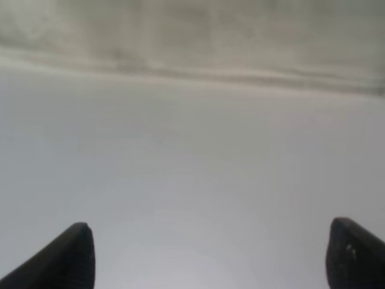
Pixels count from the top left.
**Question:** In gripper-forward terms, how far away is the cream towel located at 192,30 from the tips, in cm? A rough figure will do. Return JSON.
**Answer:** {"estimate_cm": 6}

